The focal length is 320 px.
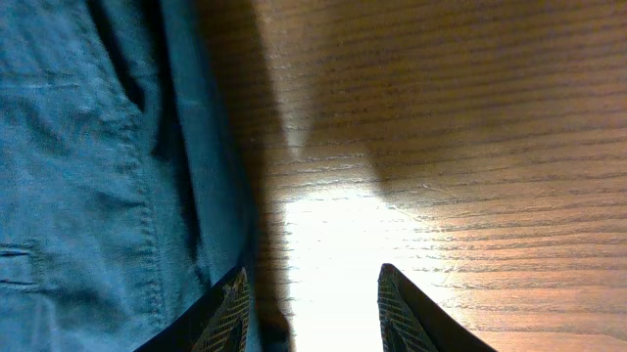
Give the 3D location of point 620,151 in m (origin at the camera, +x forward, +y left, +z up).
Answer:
(0.103, -0.101, 0.008)

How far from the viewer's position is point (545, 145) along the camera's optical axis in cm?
10.6

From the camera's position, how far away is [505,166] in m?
0.110

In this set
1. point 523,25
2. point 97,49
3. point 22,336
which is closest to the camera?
point 523,25

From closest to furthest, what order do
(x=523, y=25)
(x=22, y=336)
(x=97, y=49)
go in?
(x=523, y=25)
(x=97, y=49)
(x=22, y=336)

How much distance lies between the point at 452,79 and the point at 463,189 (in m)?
0.039

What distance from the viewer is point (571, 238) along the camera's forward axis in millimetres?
113

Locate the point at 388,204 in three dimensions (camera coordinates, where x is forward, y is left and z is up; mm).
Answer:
(121, -30, -11)

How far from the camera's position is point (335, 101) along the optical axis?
0.113m

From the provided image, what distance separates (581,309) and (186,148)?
0.163 metres

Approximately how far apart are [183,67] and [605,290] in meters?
0.174

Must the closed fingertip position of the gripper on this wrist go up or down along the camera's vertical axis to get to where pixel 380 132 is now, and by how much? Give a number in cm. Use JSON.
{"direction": "up", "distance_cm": 5.0}

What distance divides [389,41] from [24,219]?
0.181 meters

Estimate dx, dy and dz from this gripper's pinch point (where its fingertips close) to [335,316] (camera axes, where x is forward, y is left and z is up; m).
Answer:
(0.044, -0.011, -0.028)

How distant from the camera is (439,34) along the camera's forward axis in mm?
102

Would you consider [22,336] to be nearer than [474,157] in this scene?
No

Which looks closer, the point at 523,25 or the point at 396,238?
the point at 523,25

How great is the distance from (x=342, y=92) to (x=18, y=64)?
5.16 inches

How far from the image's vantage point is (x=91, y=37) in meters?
0.116

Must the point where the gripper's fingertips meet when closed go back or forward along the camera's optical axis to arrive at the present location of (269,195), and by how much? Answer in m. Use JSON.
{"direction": "forward", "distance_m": 0.033}

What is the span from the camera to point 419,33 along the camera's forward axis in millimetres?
103

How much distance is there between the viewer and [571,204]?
0.360 ft

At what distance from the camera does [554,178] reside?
0.355 feet

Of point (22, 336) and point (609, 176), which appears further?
point (22, 336)

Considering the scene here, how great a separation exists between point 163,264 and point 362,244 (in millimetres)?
88

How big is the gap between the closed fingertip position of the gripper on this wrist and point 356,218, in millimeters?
39

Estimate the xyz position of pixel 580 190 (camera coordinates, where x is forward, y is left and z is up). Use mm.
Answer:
(108, -93, -5)
